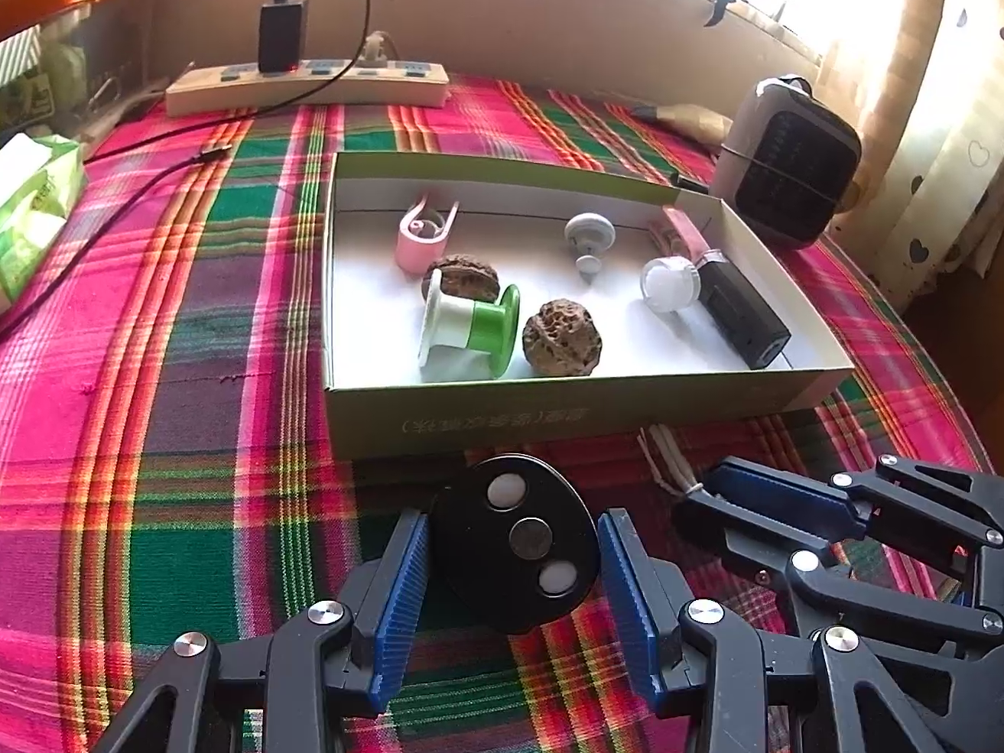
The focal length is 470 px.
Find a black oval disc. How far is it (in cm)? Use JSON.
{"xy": [522, 563], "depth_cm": 11.4}
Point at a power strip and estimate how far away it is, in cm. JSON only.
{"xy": [404, 83], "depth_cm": 32.4}
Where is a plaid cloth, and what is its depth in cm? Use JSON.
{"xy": [128, 480], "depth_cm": 11.5}
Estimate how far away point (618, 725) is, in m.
0.111
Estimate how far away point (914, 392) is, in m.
0.285
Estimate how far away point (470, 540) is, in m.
0.117
